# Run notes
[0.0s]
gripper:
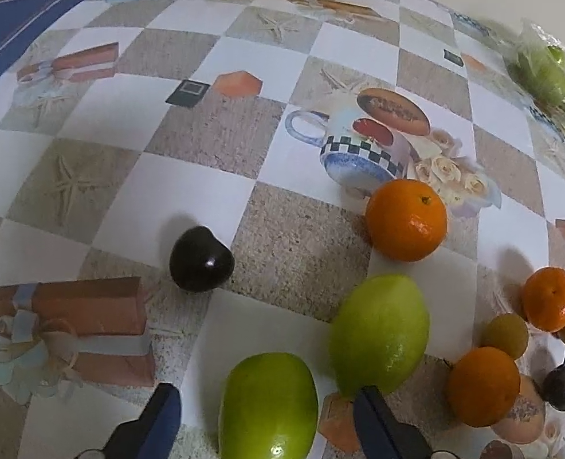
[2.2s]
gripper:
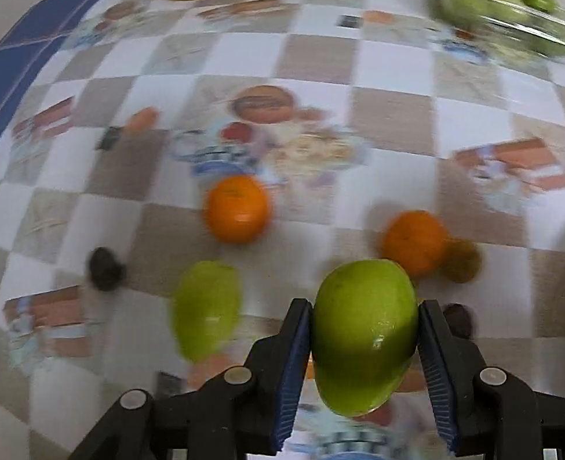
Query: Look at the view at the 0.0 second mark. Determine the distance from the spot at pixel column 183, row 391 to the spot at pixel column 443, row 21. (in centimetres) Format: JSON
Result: {"value_cm": 44.5}
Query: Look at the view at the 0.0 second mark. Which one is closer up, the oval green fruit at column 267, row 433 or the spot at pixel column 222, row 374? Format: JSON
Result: {"value": "oval green fruit at column 267, row 433"}
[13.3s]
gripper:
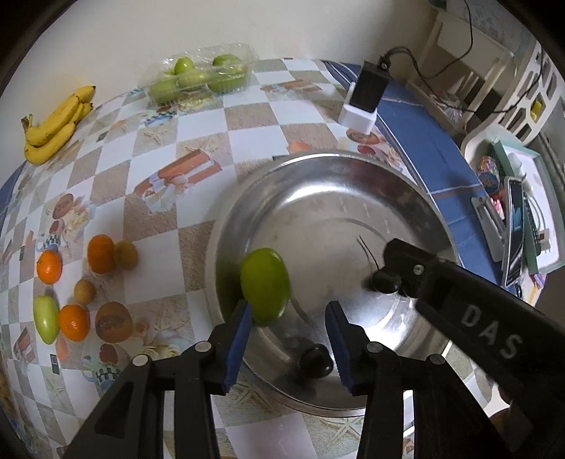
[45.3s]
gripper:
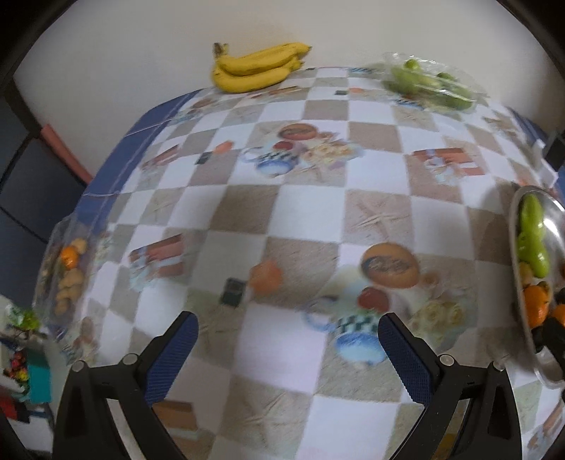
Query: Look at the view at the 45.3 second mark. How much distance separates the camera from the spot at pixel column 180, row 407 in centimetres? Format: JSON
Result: {"value_cm": 14.0}
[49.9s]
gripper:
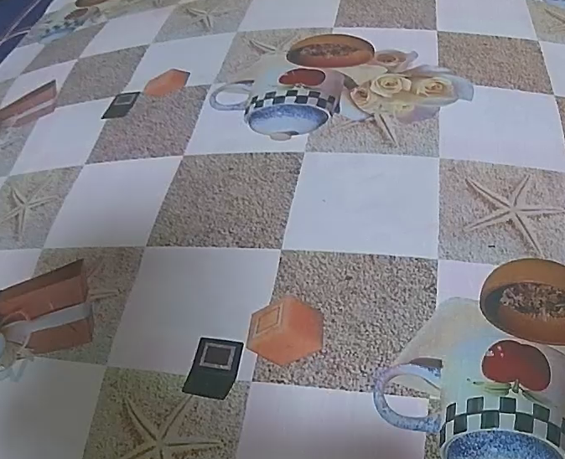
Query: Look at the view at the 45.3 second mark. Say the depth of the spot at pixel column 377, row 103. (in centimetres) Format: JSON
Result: {"value_cm": 25.8}
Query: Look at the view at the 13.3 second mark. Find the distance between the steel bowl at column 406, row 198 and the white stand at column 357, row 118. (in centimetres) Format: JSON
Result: {"value_cm": 13.4}
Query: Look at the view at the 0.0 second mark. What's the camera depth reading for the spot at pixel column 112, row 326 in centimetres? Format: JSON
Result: {"value_cm": 13.9}
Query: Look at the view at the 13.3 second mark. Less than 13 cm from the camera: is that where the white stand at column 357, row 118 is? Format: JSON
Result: {"value": false}
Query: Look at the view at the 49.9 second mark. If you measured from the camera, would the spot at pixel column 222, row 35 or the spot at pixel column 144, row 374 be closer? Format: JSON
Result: {"value": "spot at pixel column 144, row 374"}
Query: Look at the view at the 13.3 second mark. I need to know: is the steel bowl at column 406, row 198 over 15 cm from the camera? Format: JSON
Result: {"value": true}
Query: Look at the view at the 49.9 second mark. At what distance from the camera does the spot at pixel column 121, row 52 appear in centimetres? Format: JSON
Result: {"value_cm": 37.2}
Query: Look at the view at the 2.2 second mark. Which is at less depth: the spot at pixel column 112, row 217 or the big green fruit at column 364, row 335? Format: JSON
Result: {"value": "big green fruit at column 364, row 335"}
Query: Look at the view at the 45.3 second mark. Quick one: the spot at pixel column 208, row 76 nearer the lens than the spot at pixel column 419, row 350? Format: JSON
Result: {"value": false}
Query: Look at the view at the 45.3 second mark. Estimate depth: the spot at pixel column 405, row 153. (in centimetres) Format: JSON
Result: {"value_cm": 20.8}
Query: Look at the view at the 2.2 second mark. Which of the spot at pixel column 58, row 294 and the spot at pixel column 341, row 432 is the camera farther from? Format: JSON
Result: {"value": "spot at pixel column 58, row 294"}
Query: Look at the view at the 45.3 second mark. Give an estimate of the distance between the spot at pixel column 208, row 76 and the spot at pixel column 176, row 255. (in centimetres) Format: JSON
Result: {"value_cm": 51.7}
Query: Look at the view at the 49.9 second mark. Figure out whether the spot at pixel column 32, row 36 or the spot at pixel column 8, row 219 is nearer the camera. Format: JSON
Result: {"value": "spot at pixel column 8, row 219"}
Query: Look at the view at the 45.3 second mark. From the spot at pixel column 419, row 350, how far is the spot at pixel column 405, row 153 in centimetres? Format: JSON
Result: {"value_cm": 22.3}
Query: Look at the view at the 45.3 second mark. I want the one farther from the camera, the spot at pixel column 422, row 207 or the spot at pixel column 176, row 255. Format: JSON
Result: {"value": "spot at pixel column 176, row 255"}
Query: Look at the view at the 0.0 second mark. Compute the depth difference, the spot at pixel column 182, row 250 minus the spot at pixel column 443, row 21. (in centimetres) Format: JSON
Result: {"value_cm": -19.4}
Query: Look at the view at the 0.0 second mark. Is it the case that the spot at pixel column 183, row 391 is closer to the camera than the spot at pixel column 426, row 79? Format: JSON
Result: {"value": true}
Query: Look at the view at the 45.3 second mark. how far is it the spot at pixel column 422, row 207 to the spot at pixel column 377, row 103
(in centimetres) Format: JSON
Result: {"value_cm": 20.3}
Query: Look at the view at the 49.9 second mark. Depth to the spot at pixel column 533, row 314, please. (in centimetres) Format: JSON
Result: {"value_cm": 18.6}
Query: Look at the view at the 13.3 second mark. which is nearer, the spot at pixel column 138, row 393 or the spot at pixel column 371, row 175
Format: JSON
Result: {"value": "spot at pixel column 138, row 393"}
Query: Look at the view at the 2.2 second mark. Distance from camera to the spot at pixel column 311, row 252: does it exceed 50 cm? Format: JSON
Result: {"value": false}
